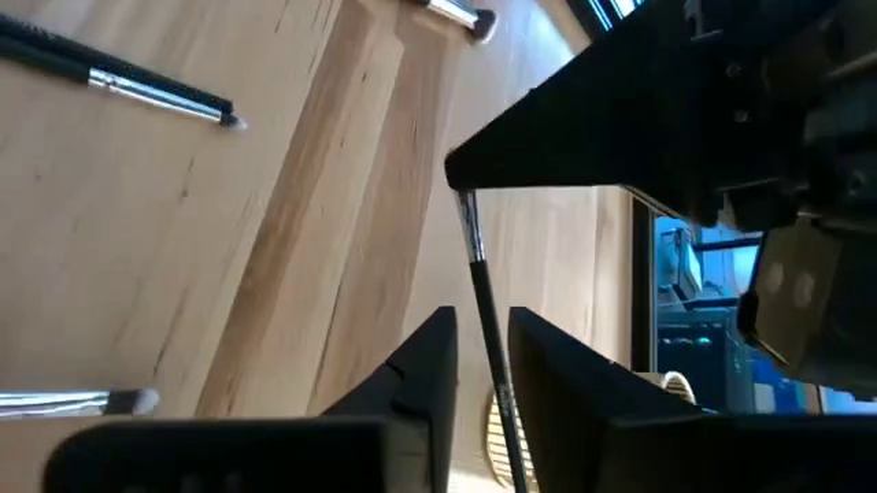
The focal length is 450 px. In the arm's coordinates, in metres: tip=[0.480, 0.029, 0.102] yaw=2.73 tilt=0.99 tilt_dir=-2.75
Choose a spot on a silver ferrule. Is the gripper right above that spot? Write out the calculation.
Silver ferrule: at (107, 81)
Spot straight below the gripper: (279, 342)
Error right in the image ~ -0.074 m
Error up in the image ~ 0.080 m
Image right, in the arm's axes = (cos(yaw), sin(yaw)) = (cos(2.73), sin(2.73)) = (-0.916, 0.400)
Image up, in the arm's axes = (-sin(yaw), cos(yaw)) = (-0.400, -0.916)
Move = error right * image right + error up * image up = -0.074 * (-0.916, 0.400) + 0.080 * (-0.400, -0.916) = (0.036, -0.103) m
New position = tip + move = (0.480, 0.029) + (0.036, -0.103) = (0.516, -0.074) m
Distance to move = sqrt(0.036**2 + (-0.103)**2) = 0.109 m
Lined up (within 0.02 m)? 0.109 >= 0.02, so no
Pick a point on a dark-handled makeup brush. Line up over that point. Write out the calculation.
Dark-handled makeup brush: at (65, 67)
Spot straight below the gripper: (279, 342)
Error right in the image ~ -0.085 m
Error up in the image ~ 0.079 m
Image right, in the arm's axes = (cos(yaw), sin(yaw)) = (cos(2.73), sin(2.73)) = (-0.916, 0.400)
Image up, in the arm's axes = (-sin(yaw), cos(yaw)) = (-0.400, -0.916)
Move = error right * image right + error up * image up = -0.085 * (-0.916, 0.400) + 0.079 * (-0.400, -0.916) = (0.046, -0.106) m
New position = tip + move = (0.480, 0.029) + (0.046, -0.106) = (0.526, -0.077) m
Distance to move = sqrt(0.046**2 + (-0.106)**2) = 0.116 m
Lined up already (within 0.02 m)? 0.116 >= 0.02, so no
